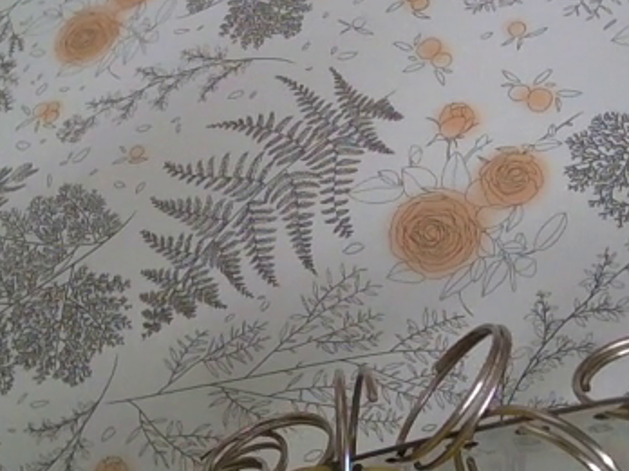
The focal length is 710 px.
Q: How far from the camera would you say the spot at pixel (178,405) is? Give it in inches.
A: Its depth is about 11.9 inches.
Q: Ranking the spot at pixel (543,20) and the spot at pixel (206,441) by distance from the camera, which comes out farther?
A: The spot at pixel (543,20) is farther.
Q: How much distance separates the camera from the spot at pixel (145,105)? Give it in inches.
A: Roughly 14.8 inches from the viewpoint.
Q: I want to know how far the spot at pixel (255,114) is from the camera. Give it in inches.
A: About 14.0 inches from the camera.
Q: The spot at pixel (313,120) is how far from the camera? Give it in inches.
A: It's roughly 13.7 inches from the lens.
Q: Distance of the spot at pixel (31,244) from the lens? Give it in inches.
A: Around 14.1 inches.
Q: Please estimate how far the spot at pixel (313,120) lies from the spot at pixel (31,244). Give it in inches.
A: Best guess: 6.1 inches.
